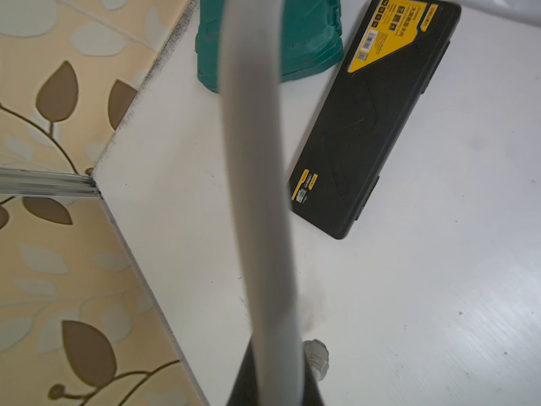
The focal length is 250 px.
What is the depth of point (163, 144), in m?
0.438
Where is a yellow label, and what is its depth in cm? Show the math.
Location: (386, 31)
Endpoints: (367, 27), (404, 46)
Size in pixels = √((404 - 367)² + (46 - 27)²) = 42 px
Actual size ≈ 4.4 cm
Distance = focal length × actual size / size in pixels = 250 × 4.4 / 42 = 26.2 cm
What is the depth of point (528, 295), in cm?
22.4
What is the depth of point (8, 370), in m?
0.306
